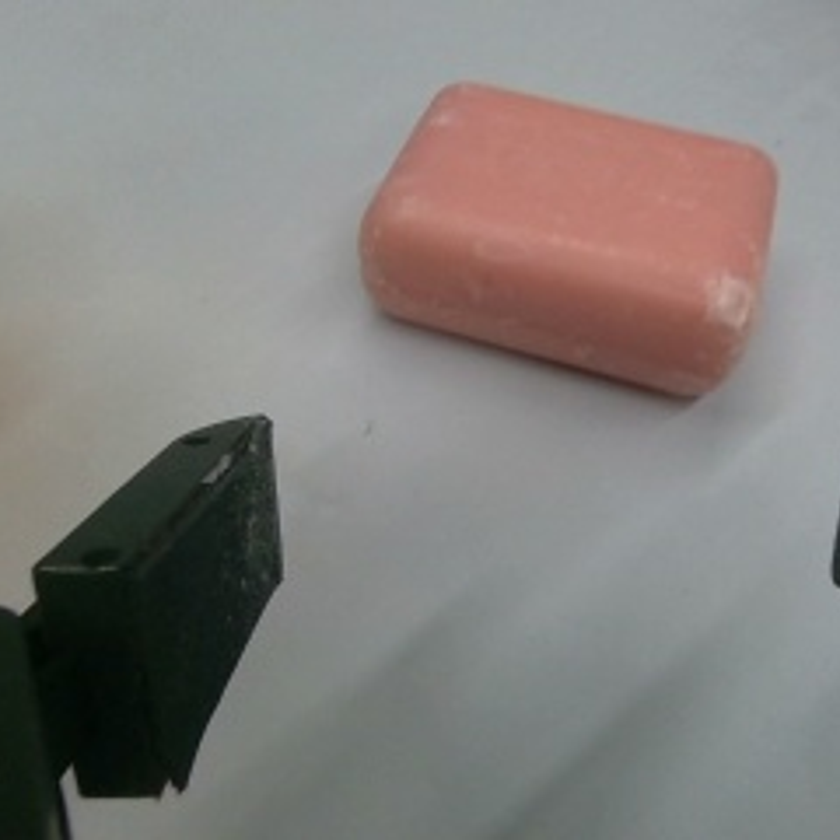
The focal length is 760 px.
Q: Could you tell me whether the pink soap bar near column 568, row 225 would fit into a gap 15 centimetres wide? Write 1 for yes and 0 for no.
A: 1
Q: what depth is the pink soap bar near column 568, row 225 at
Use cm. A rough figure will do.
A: 14
